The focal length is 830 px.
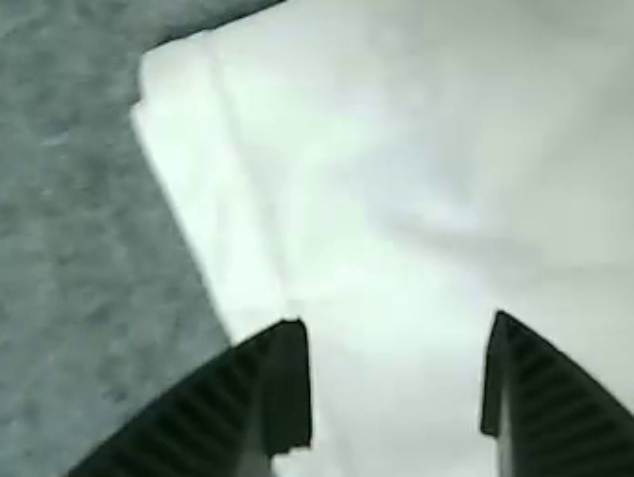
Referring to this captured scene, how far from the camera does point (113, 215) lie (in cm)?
23.7

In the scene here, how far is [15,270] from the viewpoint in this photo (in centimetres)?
24.4

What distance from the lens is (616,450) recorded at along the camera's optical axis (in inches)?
3.87

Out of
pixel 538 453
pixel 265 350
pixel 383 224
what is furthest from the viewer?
pixel 383 224

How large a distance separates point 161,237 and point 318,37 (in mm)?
71

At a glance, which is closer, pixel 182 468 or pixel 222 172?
pixel 182 468

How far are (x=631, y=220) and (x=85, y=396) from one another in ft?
0.530

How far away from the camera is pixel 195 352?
242 mm

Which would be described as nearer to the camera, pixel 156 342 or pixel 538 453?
pixel 538 453

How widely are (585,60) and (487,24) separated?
1.07 inches

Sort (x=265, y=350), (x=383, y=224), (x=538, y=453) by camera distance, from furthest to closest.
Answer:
1. (x=383, y=224)
2. (x=265, y=350)
3. (x=538, y=453)

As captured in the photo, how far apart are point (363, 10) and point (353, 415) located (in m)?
0.112

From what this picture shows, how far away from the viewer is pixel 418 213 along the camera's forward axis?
8.89 inches

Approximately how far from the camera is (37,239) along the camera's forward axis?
9.49 inches

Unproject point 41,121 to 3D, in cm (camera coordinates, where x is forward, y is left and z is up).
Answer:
(23.4, 7.6, 3.3)

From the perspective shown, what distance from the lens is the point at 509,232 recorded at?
0.734ft

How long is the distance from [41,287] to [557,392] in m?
0.173

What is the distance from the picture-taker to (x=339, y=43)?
0.722 ft

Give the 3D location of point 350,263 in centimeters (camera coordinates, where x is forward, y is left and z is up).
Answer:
(23.1, -0.9, -0.7)

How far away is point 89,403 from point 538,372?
0.166 metres

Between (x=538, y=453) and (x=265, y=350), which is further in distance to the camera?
(x=265, y=350)

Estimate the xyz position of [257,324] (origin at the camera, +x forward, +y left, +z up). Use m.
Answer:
(0.238, 0.017, -0.024)

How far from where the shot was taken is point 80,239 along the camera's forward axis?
240 millimetres
